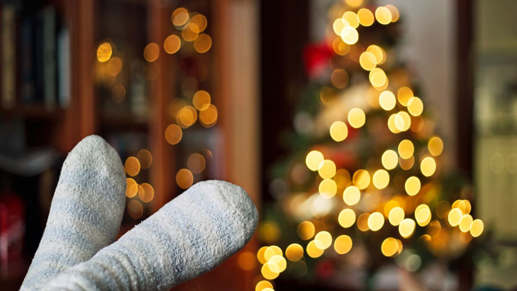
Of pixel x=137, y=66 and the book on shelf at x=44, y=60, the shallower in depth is the book on shelf at x=44, y=60.
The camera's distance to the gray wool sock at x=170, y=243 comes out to 0.7 m.
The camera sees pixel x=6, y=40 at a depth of 1.7 m.
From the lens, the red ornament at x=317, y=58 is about 2.2 m away.
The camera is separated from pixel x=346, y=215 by 2.1 m.
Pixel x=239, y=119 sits 2.5 m from the camera.
